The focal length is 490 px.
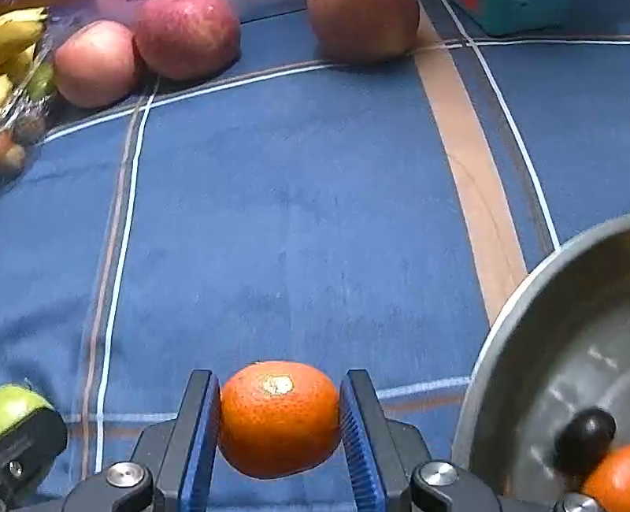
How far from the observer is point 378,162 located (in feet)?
0.859

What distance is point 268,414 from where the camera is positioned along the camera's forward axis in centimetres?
11.2

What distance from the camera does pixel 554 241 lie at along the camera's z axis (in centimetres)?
22.0

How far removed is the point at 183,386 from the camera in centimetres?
21.6

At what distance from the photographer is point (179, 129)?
0.305m

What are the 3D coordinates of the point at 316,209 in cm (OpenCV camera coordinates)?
(0.1, -2.4, 25.3)

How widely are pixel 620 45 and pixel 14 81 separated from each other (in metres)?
0.463

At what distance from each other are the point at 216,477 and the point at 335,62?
0.264 meters

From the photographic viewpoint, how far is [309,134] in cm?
28.1

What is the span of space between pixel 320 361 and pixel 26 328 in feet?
0.580

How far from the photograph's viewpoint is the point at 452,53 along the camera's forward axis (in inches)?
11.75

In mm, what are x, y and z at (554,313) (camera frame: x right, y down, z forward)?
(101, 24, 185)

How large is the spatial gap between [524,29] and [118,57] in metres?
0.299

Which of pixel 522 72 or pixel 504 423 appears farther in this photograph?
pixel 522 72

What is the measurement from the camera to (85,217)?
283 mm

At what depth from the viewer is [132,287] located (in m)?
0.250

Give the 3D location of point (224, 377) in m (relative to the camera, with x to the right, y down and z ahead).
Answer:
(-0.041, 0.056, 0.215)

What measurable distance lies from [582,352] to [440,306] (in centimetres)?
7.1

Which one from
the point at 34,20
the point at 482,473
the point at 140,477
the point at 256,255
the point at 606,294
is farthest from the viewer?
the point at 34,20

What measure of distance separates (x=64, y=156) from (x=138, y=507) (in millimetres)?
319

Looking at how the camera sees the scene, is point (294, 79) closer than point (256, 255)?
No

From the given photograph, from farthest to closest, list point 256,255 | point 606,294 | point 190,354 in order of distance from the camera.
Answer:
point 256,255 > point 190,354 > point 606,294

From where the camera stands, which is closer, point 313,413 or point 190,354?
point 313,413
